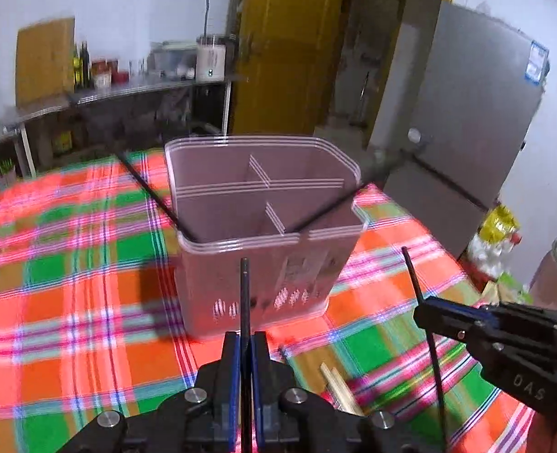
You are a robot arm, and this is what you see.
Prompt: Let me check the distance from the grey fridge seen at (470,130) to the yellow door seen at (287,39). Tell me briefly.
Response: Around 118.6 cm.

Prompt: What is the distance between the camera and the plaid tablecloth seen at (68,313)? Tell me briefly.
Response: Depth: 20.2 cm.

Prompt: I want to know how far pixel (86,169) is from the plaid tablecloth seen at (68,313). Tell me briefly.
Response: Straight line: 34.0 cm.

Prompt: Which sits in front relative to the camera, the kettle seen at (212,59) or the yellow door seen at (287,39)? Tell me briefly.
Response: The kettle is closer to the camera.

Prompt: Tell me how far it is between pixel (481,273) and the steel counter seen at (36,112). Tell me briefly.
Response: Roughly 205.2 cm in a straight line.

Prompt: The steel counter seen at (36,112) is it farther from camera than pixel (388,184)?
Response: No

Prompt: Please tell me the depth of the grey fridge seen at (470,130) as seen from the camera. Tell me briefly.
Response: It's roughly 88.5 cm from the lens.

